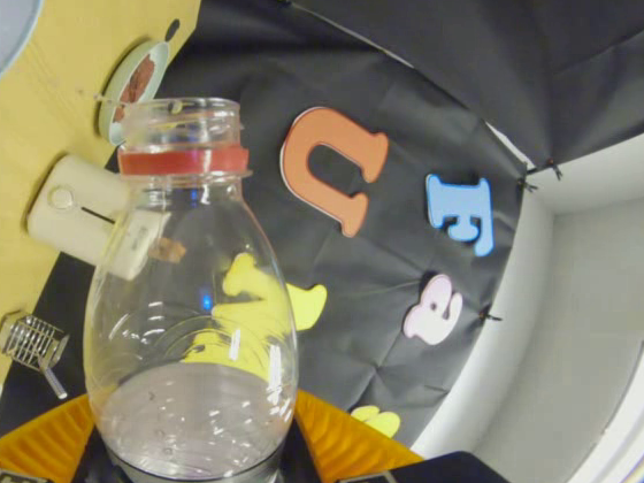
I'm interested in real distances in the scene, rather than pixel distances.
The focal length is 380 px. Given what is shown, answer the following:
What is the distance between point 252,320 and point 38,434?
80mm

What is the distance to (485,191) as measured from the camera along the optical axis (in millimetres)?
1344

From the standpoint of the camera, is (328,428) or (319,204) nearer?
(328,428)

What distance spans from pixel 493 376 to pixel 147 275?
6.821 ft

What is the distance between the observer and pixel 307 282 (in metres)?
0.93

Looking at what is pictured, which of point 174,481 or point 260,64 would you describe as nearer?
point 174,481

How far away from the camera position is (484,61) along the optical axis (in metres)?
0.99

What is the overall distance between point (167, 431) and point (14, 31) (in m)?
0.18

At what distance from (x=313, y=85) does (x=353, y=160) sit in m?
0.25

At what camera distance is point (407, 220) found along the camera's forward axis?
3.657 feet

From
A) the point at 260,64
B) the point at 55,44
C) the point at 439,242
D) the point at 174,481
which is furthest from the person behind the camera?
the point at 439,242

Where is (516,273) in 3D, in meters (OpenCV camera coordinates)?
(0.939, 0.158, 1.599)

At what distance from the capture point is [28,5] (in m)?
0.09

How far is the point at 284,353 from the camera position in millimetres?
100

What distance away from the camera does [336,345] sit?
99.1 centimetres

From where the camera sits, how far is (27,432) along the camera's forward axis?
0.07 m

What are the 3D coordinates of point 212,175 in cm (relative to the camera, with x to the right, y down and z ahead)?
(-2.6, -1.8, 8.7)
